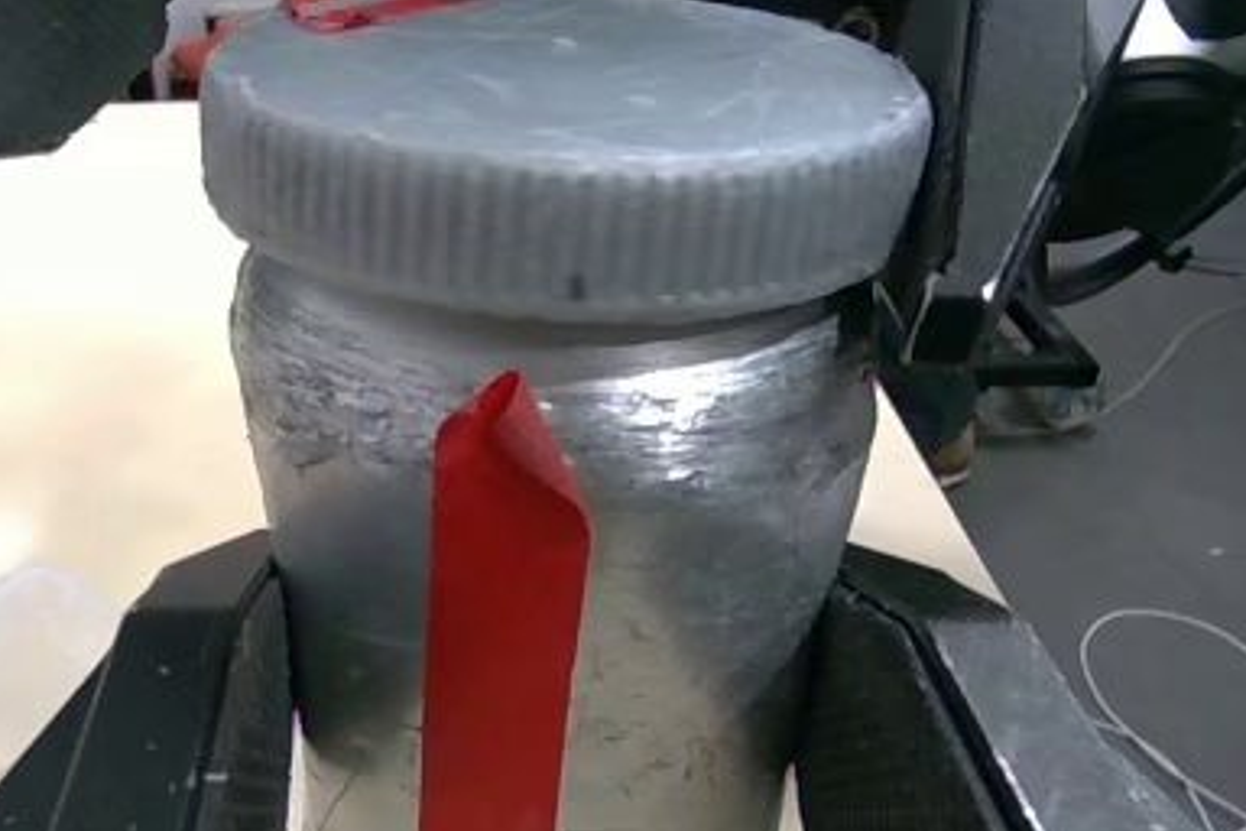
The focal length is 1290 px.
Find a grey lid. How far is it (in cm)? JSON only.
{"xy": [524, 150], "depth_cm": 6.6}
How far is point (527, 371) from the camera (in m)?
0.072
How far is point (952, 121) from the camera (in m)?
0.075
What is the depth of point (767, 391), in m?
0.075
